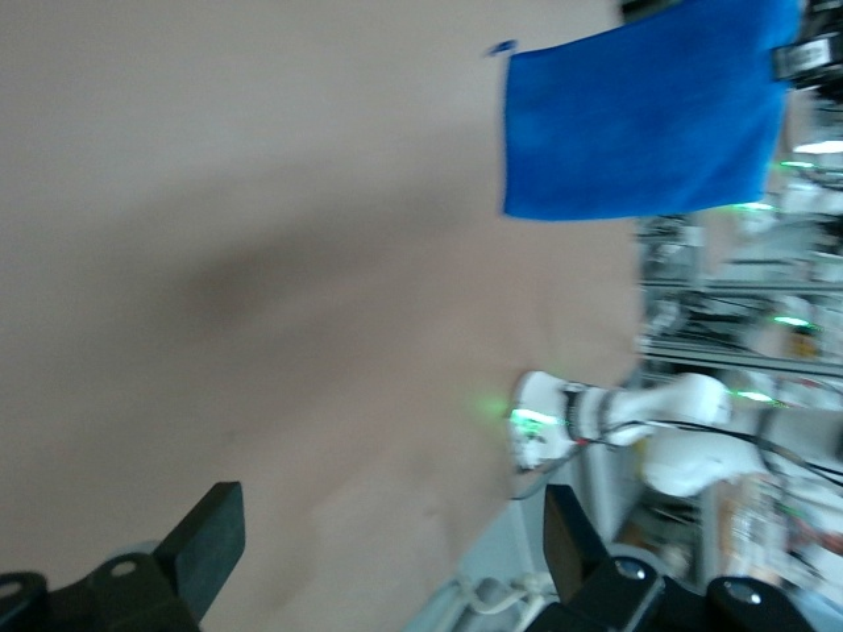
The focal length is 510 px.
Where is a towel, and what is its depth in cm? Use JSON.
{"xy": [648, 117], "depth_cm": 42.0}
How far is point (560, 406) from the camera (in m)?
1.122
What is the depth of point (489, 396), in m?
1.075
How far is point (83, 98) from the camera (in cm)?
52.9
